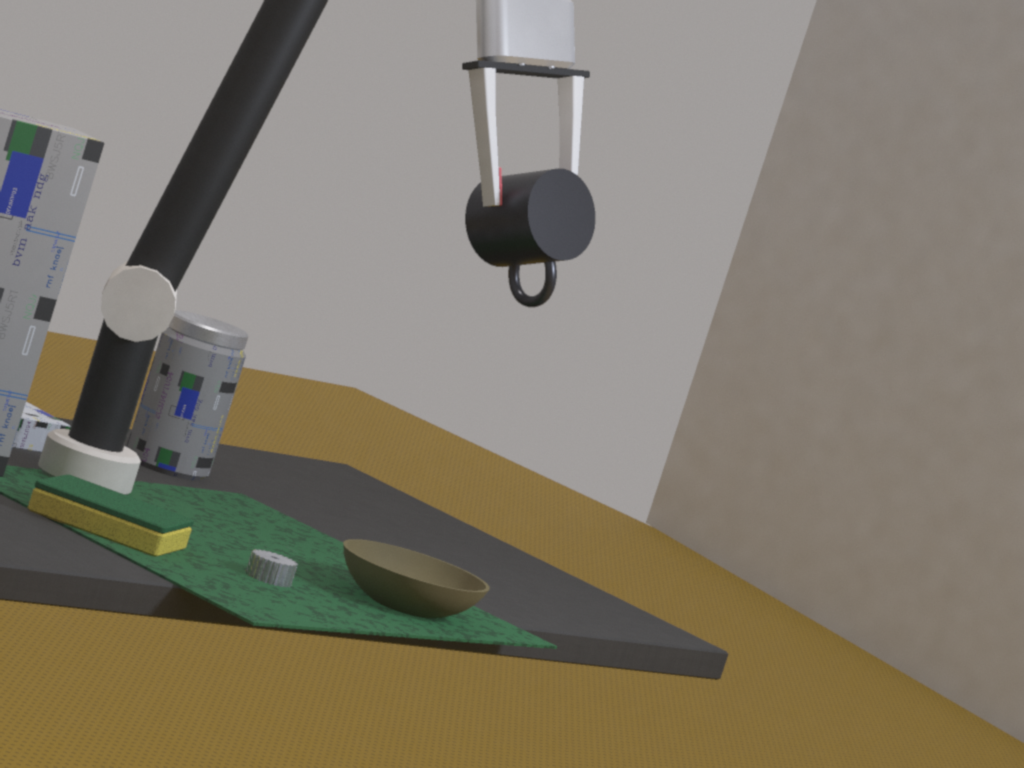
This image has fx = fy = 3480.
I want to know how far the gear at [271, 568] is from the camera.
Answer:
The camera is 277 cm from the gear at [271, 568].
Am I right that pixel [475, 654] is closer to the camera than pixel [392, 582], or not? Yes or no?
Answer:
No
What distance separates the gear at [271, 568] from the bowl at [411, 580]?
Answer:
Somewhere around 11 cm.
